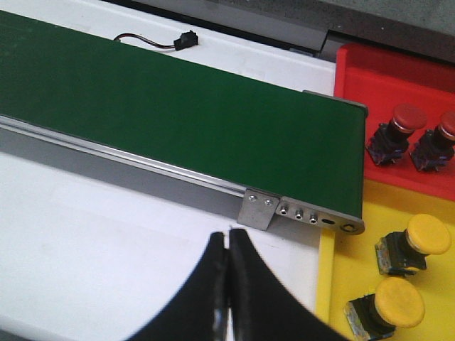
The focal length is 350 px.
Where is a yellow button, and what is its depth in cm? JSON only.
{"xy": [399, 302], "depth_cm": 27.6}
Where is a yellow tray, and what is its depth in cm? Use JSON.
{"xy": [354, 276], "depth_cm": 36.2}
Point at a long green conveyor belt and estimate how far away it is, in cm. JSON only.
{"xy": [244, 133], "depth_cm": 37.0}
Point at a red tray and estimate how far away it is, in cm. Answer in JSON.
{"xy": [379, 78], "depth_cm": 54.8}
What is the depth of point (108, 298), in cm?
32.8
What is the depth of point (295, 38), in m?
0.56
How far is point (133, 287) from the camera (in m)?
0.34
